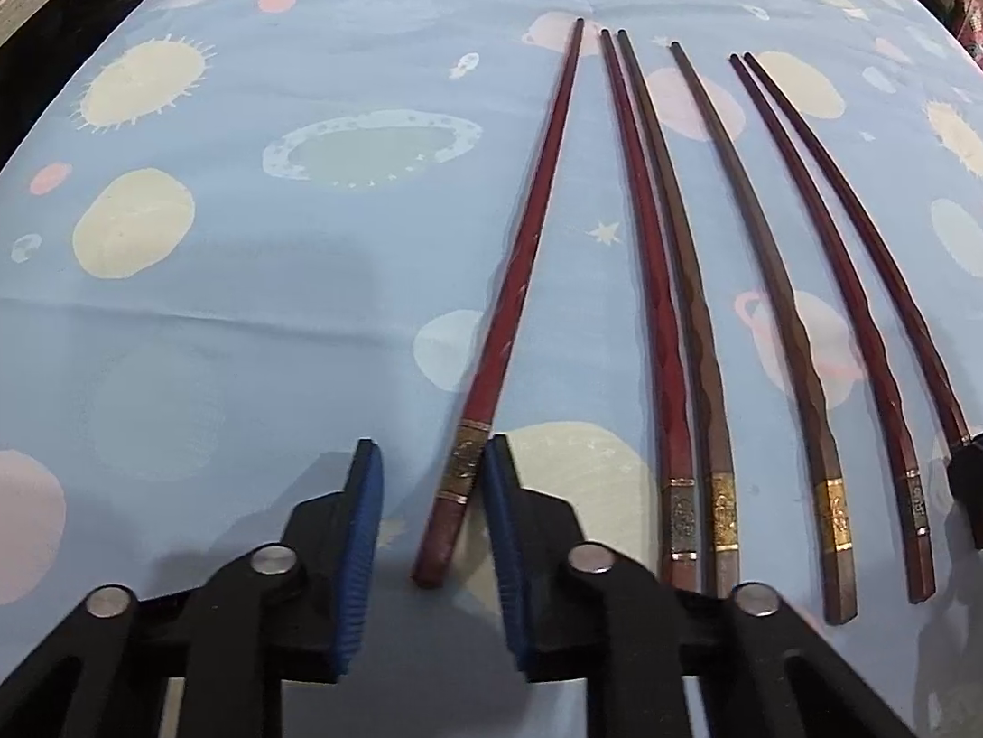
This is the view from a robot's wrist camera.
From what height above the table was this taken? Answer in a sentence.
The camera is 0.127 metres above the table.
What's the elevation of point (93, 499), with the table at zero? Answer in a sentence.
Relative to the table, the height of point (93, 499) is 0.000 metres.
